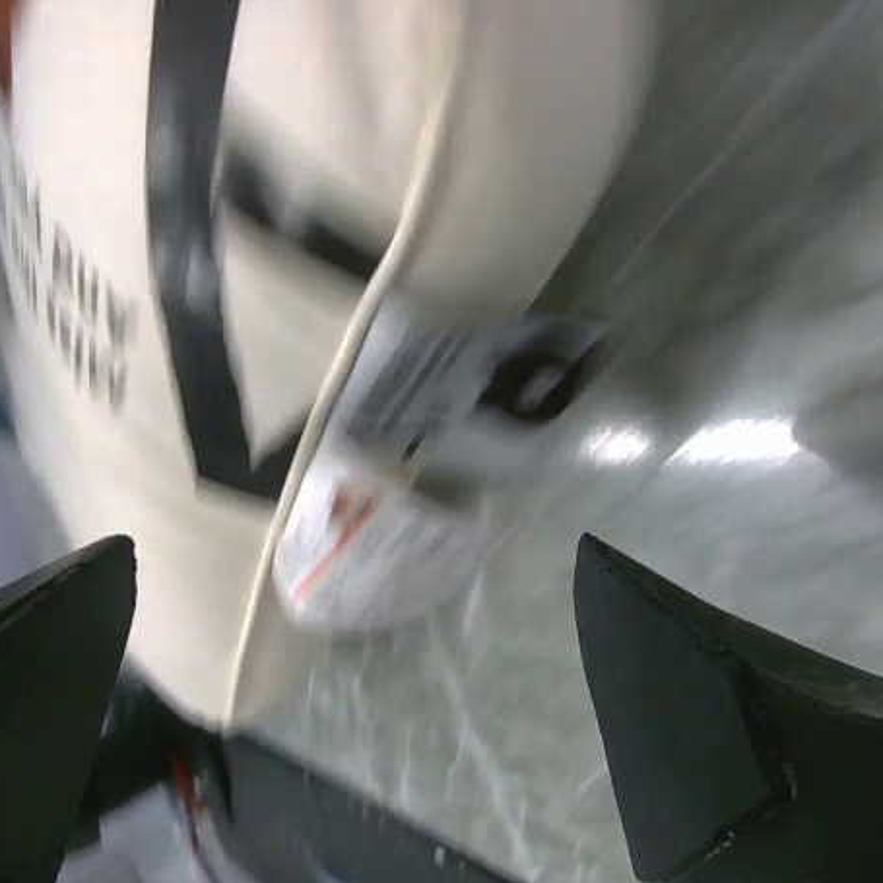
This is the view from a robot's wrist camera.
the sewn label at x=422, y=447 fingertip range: 25mm
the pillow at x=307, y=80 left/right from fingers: left by 5mm
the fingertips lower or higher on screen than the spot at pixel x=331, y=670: higher
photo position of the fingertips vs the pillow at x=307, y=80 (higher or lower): lower
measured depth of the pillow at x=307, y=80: 112mm
